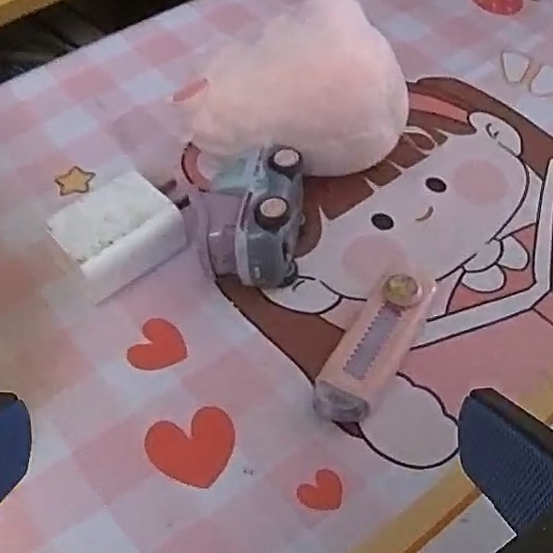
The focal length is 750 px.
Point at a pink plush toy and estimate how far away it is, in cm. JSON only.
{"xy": [304, 88], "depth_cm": 31.9}
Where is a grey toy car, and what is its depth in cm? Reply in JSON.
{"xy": [255, 224], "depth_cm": 29.4}
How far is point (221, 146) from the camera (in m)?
0.34
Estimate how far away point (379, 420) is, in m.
0.28
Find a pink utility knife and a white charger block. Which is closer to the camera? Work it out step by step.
Pink utility knife: at (374, 346), depth ≈ 28.1 cm
White charger block: at (114, 235), depth ≈ 31.0 cm
Depths: 28.1 < 31.0
Closer to the camera: pink utility knife
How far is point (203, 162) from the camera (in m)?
0.38
